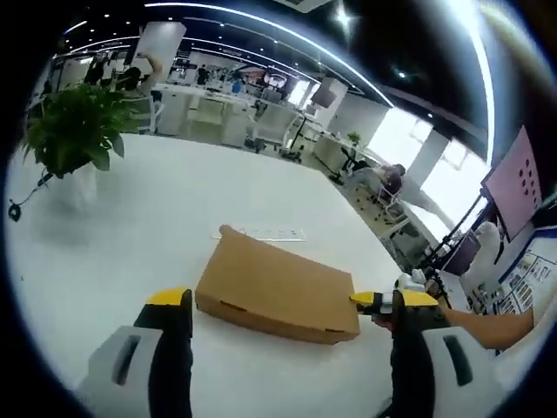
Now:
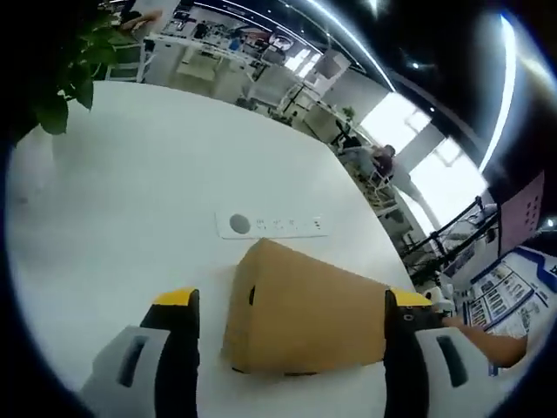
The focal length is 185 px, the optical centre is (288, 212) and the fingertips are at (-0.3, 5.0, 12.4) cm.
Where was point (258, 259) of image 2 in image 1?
[221, 247]
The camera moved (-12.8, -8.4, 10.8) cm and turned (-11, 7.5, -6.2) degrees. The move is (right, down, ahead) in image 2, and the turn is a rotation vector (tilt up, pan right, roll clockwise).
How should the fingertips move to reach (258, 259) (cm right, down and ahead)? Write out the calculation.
Match in image 1: (221, 247)
Lens distortion: small
Without the rotation = (221, 247) rotated by (11, -7.5, 6.2) degrees = (192, 203)
Shift in x = 192 - 258 = -66 px
Pixels from centre = 192 - 288 = -96 px
Depth = (focal length * move right - pixels from centre * move ahead) / shift = (185 * (-12.8) - (-96) * 10.8) / (-66) = (-2368 - (-1036.8)) / (-66) = -1331.2 / (-66) = 20.2 cm
Right of the camera = (x - centre x) * depth / focal length = (258 - 288) * 20.2 / 185 = -3.3 cm
Down from the camera = (y - centre y) * depth / focal length = (259 - 212) * 20.2 / 185 = 5.1 cm
Offset = (right, down, depth) - fingertips = (-3.3, 5.1, 20.2) - (-0.3, 5.0, 12.4) = (-3.0, 0.1, 7.8) cm
Between the fingers? no
